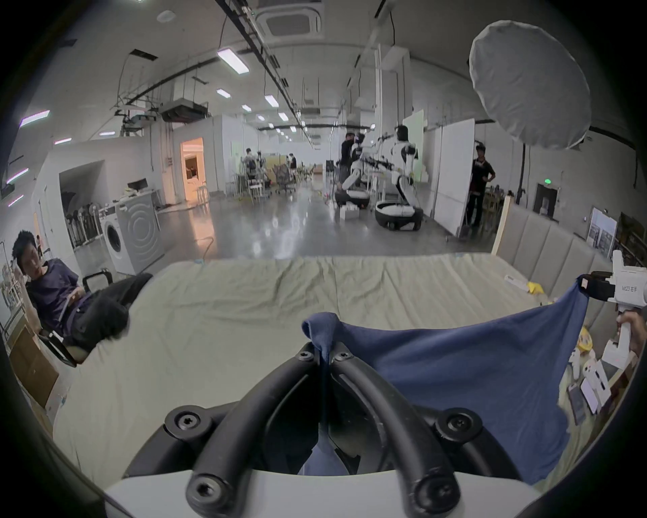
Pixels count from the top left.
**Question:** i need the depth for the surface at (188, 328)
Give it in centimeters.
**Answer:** 46.7

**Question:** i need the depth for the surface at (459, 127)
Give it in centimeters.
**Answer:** 187.2

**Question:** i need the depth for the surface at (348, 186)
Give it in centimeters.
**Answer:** 362.8

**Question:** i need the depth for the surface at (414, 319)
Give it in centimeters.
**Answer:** 52.6

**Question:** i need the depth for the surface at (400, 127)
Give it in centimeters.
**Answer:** 211.8

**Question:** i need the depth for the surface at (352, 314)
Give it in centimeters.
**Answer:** 55.6

